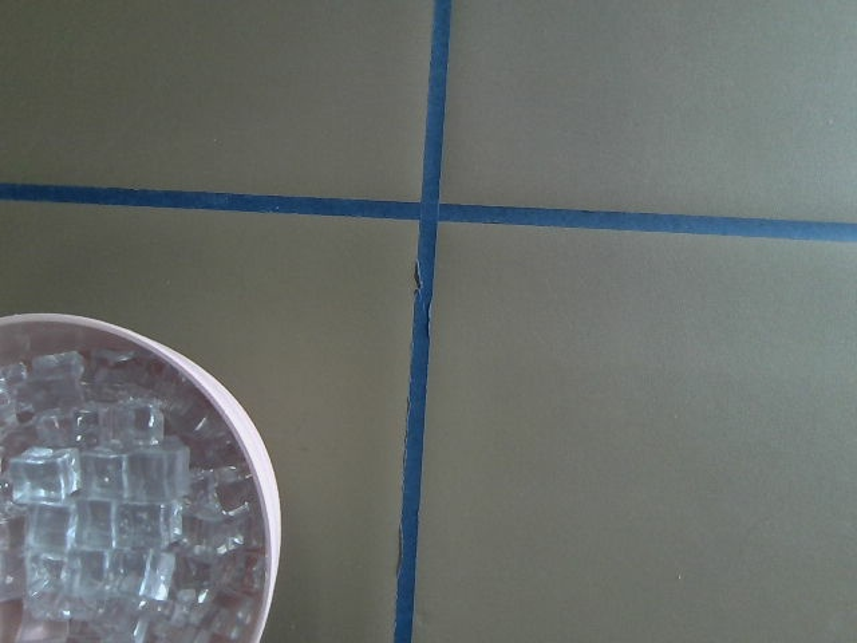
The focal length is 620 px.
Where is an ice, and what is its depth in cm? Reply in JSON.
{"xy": [46, 474], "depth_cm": 30.0}
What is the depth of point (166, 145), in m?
0.36
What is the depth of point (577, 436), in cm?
35.0
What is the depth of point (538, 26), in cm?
35.3
